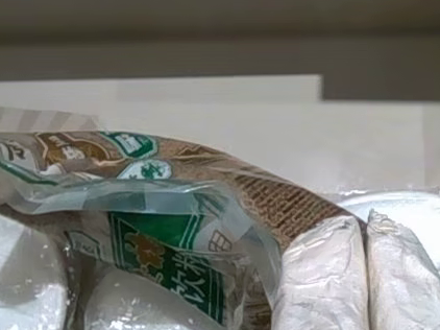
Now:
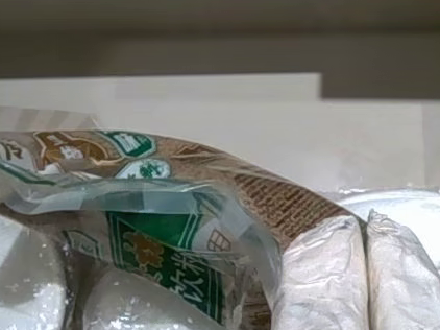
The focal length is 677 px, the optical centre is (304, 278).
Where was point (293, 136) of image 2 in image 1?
[294, 137]
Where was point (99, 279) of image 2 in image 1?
[100, 280]
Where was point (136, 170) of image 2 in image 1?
[137, 171]
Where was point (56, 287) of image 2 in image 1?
[58, 288]
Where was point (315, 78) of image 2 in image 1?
[316, 80]
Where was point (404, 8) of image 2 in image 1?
[404, 11]
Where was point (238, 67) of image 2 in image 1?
[239, 69]
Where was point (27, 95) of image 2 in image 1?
[29, 97]
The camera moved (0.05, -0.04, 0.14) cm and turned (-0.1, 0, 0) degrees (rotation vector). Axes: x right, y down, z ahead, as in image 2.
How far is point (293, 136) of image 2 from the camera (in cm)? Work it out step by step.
Match in image 1: (294, 137)
Lens distortion: small
With the camera's turn undone = (294, 137) rotated by (0.1, 0, 0) degrees = (294, 136)
Shift in x = 294 − 293 = 1 px, too small to triangulate
Depth ≈ 47.3 cm
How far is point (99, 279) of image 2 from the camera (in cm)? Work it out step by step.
Match in image 1: (100, 280)
Lens distortion: small
With the camera's turn undone = (100, 280) rotated by (0.1, 0, 0) degrees = (100, 279)
Shift in x = 100 − 99 = 1 px, too small to triangulate
Depth ≈ 43.1 cm
